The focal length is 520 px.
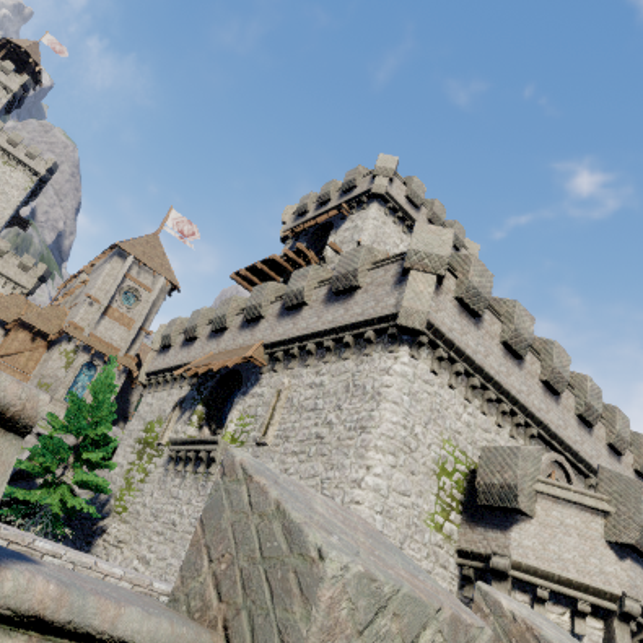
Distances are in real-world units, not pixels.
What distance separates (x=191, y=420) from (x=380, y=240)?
17507mm

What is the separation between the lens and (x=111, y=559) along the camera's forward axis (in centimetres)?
2135

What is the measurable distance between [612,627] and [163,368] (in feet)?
75.0

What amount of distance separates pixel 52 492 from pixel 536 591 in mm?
18347

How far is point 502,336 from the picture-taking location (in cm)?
1991

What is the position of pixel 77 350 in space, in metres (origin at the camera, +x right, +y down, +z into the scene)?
(-19.79, 2.38, 40.64)

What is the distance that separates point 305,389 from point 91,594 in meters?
17.1

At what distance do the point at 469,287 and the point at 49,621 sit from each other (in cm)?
1758

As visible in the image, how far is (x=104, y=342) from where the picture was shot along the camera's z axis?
4242 cm

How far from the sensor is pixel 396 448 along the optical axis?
1551cm

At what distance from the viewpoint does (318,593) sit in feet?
7.43

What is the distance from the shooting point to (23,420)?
201 cm

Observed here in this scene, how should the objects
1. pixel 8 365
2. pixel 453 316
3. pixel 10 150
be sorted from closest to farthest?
1. pixel 453 316
2. pixel 8 365
3. pixel 10 150

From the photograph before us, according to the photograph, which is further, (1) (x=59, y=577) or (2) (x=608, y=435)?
(2) (x=608, y=435)

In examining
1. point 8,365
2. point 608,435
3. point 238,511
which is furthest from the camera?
point 8,365

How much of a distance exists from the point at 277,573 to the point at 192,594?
68cm

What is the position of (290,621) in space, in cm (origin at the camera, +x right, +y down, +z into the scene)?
(-14, 131, 228)

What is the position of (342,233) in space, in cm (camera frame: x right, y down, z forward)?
(132, -598, 3566)

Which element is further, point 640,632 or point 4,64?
point 4,64

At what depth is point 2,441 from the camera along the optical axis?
1.96m

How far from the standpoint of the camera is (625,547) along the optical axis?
614 inches

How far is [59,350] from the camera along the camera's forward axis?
39.9 metres

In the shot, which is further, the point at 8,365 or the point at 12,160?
the point at 12,160
